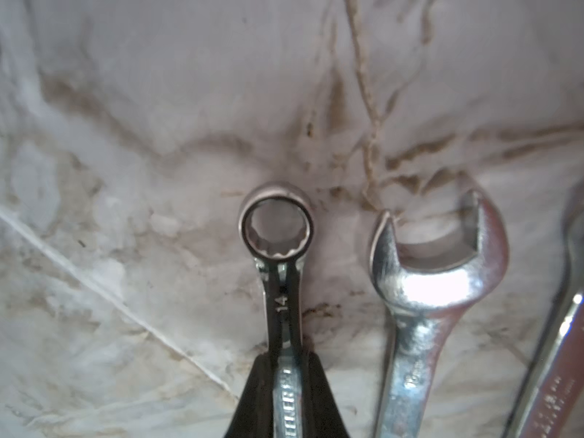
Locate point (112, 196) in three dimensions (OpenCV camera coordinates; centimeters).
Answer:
(-6.1, -0.7, 8.3)

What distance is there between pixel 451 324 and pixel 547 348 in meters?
0.030

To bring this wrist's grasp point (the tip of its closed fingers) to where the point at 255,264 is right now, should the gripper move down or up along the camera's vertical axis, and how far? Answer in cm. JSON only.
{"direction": "up", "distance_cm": 4.0}

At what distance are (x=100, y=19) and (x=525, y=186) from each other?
0.115 m

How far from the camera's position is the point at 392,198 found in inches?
2.67

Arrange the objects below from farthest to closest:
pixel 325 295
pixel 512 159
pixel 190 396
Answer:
pixel 190 396 > pixel 325 295 > pixel 512 159

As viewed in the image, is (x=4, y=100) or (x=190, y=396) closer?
(x=4, y=100)

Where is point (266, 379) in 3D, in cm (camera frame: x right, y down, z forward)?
(-0.8, 4.9, 7.8)

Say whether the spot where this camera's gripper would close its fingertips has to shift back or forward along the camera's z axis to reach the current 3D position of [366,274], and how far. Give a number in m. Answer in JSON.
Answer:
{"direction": "back", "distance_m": 0.017}

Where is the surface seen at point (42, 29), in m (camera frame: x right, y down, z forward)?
(-0.069, -0.049, 0.068)

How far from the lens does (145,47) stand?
0.215 feet

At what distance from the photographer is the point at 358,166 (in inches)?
2.62

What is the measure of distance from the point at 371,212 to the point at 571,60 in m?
0.049

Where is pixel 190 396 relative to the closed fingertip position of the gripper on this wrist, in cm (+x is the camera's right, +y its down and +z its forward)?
(-4.6, 2.5, 1.9)

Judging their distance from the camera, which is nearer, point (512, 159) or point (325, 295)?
point (512, 159)

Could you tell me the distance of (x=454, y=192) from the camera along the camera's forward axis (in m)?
0.065

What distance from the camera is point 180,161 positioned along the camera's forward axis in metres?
0.074

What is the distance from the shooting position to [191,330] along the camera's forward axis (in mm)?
98

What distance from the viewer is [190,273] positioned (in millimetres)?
88

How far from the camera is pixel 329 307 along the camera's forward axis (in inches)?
3.27

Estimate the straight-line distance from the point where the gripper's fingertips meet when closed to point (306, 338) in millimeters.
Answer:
15

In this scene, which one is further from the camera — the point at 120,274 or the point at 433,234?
the point at 120,274

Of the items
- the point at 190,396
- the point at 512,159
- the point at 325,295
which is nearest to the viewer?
the point at 512,159

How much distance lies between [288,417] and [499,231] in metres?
0.087

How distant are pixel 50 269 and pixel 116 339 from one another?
3.9 centimetres

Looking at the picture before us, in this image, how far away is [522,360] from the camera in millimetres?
77

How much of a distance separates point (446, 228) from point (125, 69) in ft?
0.318
